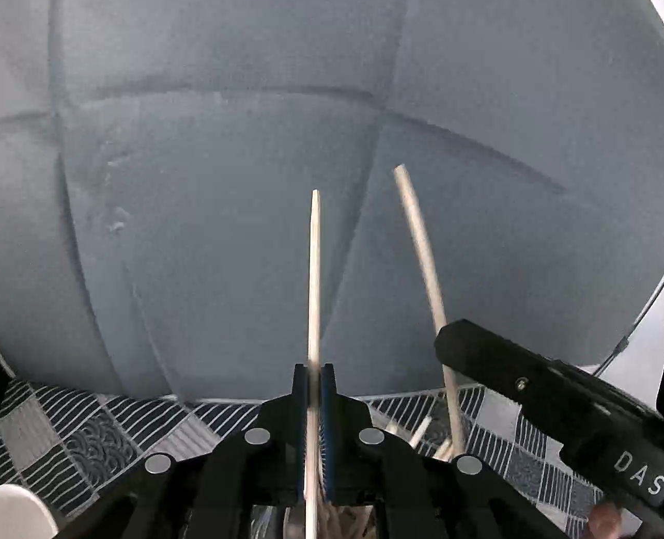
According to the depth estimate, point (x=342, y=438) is 78 mm from the camera.
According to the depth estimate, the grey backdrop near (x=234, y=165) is 173 mm from the camera.
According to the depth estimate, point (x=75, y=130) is 131 mm from the camera.
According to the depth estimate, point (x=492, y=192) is 218 mm from the camera.
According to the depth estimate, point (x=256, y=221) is 198 mm from the camera.
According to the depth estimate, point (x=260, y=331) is 261 mm from the camera.
